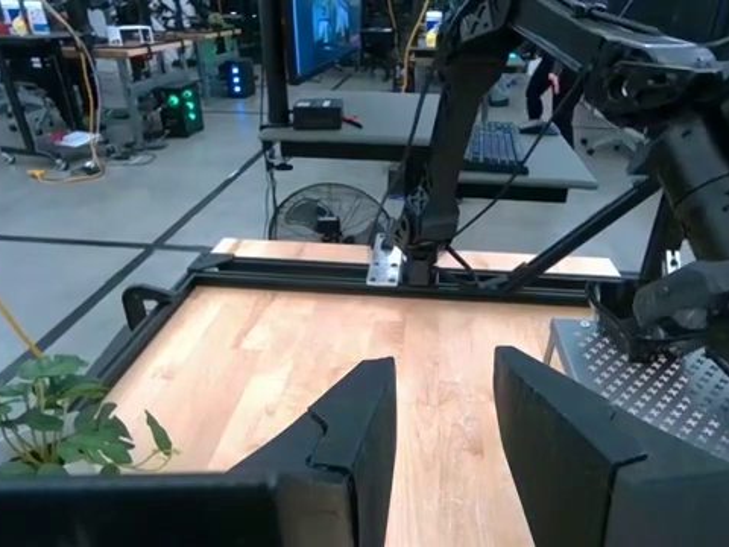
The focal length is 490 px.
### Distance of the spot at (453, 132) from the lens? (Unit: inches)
about 24.2 in

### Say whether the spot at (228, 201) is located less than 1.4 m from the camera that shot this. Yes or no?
no

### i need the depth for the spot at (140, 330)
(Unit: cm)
about 69.2 cm

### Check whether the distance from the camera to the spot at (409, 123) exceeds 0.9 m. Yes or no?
yes

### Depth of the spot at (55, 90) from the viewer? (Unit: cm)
about 388.4 cm

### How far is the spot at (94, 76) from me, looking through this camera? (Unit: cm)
about 393.5 cm

